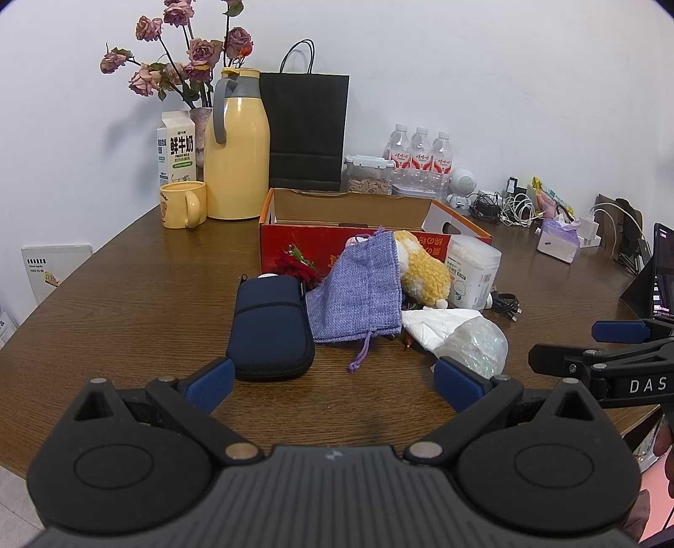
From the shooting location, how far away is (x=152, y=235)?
507mm

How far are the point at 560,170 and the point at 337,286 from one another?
3.494ft

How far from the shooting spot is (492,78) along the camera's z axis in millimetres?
714

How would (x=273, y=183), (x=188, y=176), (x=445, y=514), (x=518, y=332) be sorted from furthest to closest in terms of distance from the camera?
(x=273, y=183) > (x=188, y=176) > (x=518, y=332) > (x=445, y=514)

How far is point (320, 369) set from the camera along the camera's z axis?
261 mm

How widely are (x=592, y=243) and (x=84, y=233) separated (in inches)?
65.86

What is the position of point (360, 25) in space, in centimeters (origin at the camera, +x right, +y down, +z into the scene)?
(6.7, -68.3, 63.0)

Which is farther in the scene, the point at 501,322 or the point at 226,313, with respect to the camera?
the point at 501,322

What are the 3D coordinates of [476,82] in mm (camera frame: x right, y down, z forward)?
(416, -585, 722)

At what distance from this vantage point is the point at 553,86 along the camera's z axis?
0.72 meters

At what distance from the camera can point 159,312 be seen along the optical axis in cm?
30.8

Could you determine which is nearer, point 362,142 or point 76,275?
point 76,275

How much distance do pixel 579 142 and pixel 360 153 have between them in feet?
2.77

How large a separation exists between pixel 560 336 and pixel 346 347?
283mm

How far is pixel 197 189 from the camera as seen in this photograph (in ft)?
1.75

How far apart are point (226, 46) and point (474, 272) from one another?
63.3 cm

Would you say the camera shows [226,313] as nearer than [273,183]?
Yes

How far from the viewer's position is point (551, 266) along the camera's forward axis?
21.82 inches

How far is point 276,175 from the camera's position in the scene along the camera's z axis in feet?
2.32

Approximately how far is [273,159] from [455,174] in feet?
1.63

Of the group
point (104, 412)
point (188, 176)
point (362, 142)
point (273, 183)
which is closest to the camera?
point (104, 412)

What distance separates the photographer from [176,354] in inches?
10.08

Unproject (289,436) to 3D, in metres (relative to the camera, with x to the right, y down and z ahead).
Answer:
(-0.032, 0.107, 0.199)
